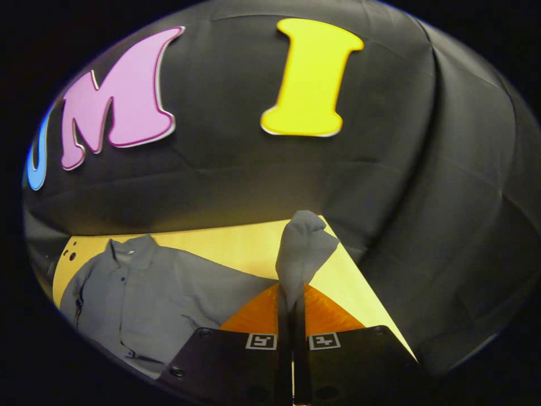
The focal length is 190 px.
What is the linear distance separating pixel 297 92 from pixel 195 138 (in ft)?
0.707

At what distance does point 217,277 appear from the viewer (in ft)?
1.200

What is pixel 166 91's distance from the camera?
22.2cm

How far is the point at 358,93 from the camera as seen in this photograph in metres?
0.287

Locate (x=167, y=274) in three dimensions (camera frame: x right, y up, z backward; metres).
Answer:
(-0.244, -0.185, -0.341)

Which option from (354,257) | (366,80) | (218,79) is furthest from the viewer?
(354,257)

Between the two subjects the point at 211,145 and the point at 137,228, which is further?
the point at 137,228

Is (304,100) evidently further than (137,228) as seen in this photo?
No

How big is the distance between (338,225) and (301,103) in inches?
17.48

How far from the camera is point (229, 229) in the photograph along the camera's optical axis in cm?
51.1

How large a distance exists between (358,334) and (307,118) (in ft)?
1.229

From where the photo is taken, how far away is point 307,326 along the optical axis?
0.075 m

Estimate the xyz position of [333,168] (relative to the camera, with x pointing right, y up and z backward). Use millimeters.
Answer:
(158, 100, -433)

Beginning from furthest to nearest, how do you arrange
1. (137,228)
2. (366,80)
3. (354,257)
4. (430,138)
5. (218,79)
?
(354,257), (137,228), (430,138), (366,80), (218,79)

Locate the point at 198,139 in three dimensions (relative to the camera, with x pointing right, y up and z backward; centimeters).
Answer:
(-14.2, 13.8, -31.1)

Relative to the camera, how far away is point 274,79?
0.831 ft

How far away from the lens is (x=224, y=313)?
28.3cm

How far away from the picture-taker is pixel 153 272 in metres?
0.351

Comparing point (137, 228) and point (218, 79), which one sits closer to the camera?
point (218, 79)

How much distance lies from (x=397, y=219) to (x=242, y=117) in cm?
53.6

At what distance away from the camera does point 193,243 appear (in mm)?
462

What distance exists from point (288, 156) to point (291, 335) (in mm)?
371

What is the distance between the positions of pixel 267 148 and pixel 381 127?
29.3cm
